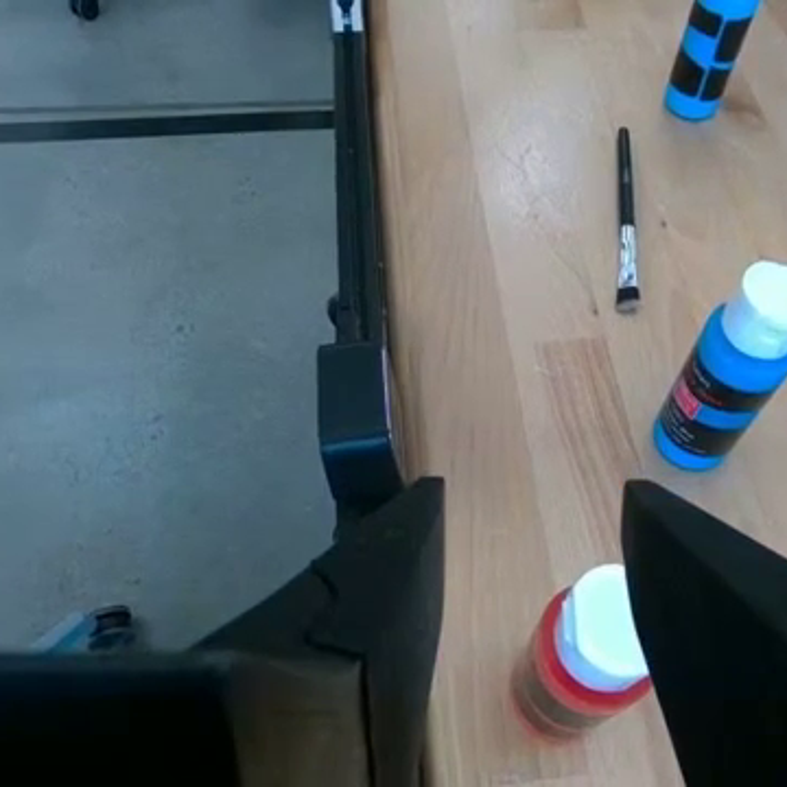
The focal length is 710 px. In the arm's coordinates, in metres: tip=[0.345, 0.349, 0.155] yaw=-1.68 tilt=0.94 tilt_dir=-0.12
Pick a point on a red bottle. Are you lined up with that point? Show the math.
Red bottle: at (582, 648)
Going straight down, the gripper lands at: (501, 704)
Gap right in the picture ≈ 0.015 m
Gap up in the picture ≈ -0.004 m
Picture right, in the arm's axes = (cos(yaw), sin(yaw)) = (cos(-1.68), sin(-1.68)) = (-0.109, -0.994)
Picture up, in the arm's axes = (-sin(yaw), cos(yaw)) = (0.994, -0.109)
Move = gap right × picture right + gap up × picture up = 0.015 × (-0.109, -0.994) + (-0.004) × (0.994, -0.109) = (-0.006, -0.014) m
New position = tip + move = (0.345, 0.349) + (-0.006, -0.014) = (0.339, 0.335) m
Length of the move = √((-0.006)² + (-0.014)²) = 0.015 m
Lined up (within 0.02 m)? 0.015 < 0.02, so yes
